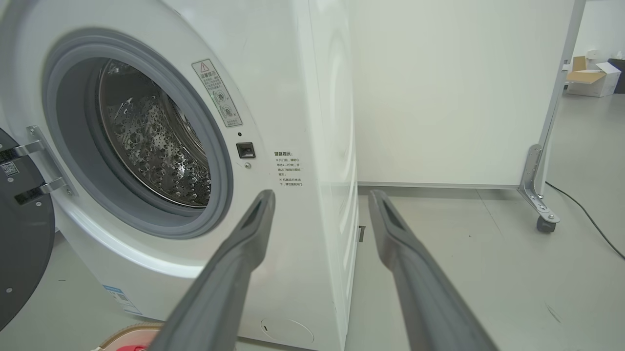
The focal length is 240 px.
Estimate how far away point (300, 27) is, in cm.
22.8
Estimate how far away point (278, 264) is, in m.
0.396
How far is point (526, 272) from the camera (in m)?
0.650
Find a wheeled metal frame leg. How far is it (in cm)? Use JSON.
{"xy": [548, 220], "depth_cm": 72.9}
